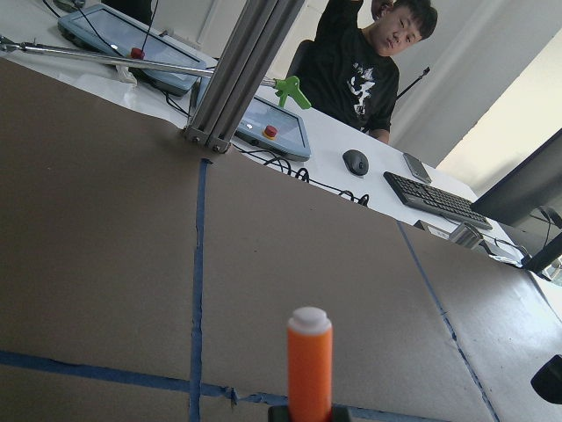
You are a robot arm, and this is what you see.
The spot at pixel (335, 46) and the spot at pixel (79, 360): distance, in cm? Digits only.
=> 161.0
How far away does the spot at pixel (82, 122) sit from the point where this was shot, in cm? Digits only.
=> 51.8
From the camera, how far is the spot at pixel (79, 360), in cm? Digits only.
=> 30.7
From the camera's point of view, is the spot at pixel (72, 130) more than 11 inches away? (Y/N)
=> Y
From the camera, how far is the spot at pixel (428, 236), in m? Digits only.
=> 0.825
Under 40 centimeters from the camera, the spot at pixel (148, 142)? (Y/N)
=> N
